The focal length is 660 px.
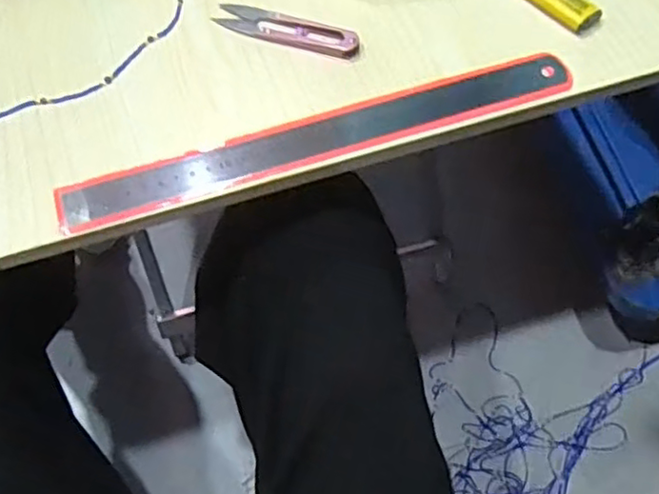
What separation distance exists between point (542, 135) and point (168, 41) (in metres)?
0.533

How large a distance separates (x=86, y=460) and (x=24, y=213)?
25.4cm

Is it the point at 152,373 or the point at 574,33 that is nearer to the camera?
the point at 574,33

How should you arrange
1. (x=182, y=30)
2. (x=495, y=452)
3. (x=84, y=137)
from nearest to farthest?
(x=84, y=137)
(x=182, y=30)
(x=495, y=452)

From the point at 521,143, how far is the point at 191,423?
53.9cm

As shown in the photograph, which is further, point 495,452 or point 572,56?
point 495,452

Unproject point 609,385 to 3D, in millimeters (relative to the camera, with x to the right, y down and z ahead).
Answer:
(348, 174, 842)

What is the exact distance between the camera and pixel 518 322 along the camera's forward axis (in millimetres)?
870

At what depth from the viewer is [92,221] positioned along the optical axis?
14.93 inches

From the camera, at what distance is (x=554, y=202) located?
850 millimetres

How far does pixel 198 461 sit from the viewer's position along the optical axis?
2.559 feet

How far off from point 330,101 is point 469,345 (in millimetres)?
522

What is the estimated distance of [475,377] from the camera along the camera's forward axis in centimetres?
84.6

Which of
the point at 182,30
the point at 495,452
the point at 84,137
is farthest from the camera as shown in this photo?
the point at 495,452

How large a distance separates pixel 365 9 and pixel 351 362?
24.1 centimetres

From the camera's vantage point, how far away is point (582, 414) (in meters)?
0.825

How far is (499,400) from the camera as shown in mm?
833

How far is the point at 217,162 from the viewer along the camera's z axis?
402 mm

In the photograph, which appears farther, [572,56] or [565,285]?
[565,285]

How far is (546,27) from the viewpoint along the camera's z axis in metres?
0.450

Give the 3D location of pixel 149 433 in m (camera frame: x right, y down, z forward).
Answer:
(-0.232, 0.240, 0.821)

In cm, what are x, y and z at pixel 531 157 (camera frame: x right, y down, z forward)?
(24.9, -11.0, 84.1)

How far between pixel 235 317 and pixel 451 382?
17.24 inches
